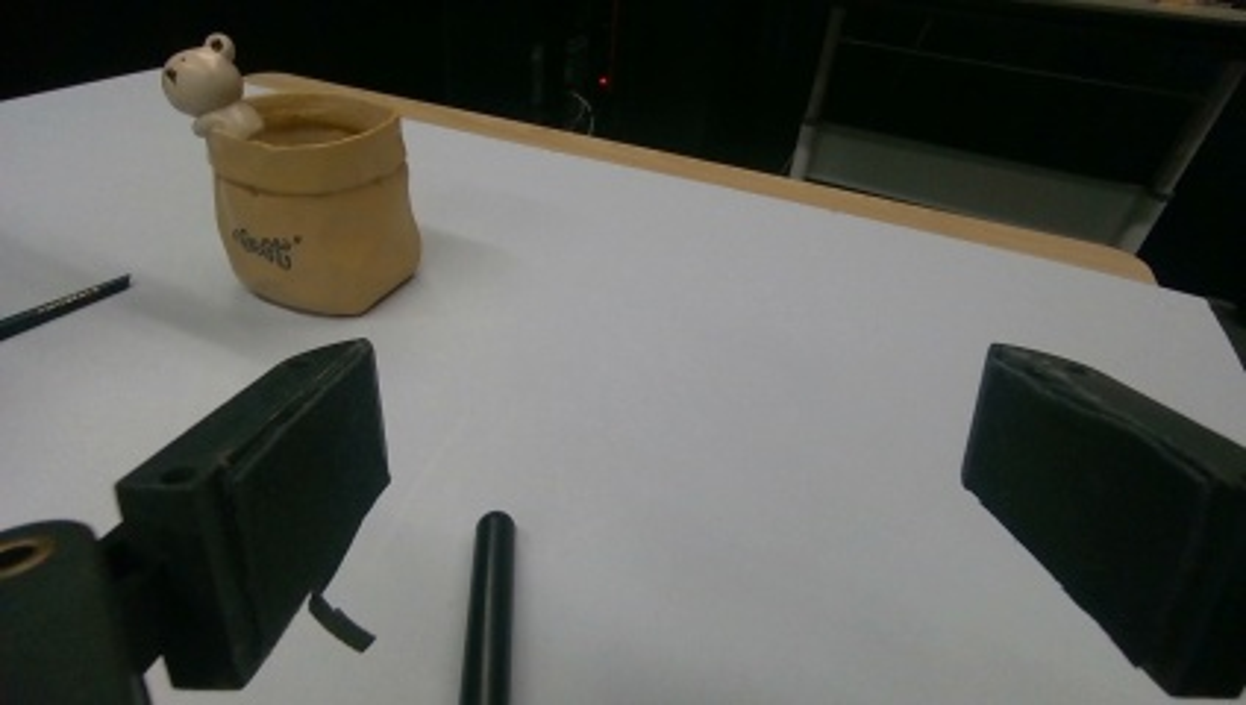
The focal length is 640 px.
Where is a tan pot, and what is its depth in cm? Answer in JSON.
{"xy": [312, 198], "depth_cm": 24.7}
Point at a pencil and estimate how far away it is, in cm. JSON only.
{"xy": [66, 304], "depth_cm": 27.3}
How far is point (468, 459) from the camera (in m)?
0.218
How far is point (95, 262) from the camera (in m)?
0.306
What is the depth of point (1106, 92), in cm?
128.7
